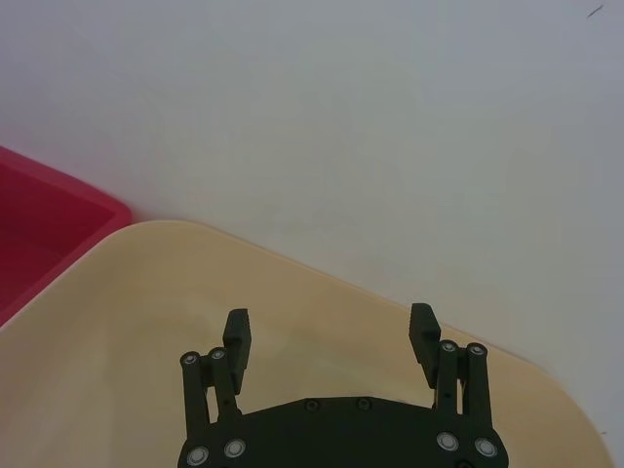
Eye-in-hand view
1. How far off is the cream tub at x=118, y=293 from whoever took this picture? Measure in inches. Just the number.
9.6
2. Can you tell how much farther the camera is from point x=508, y=285 than from point x=391, y=78? Measure in inches. Just the number.
2.0
3. Length of the straight line joining the cream tub at x=118, y=293 and point x=312, y=154? Measure in inches. Just the number.
6.0
4. From the camera, how far is point x=93, y=108? Measure in inches. Just the number.
9.6
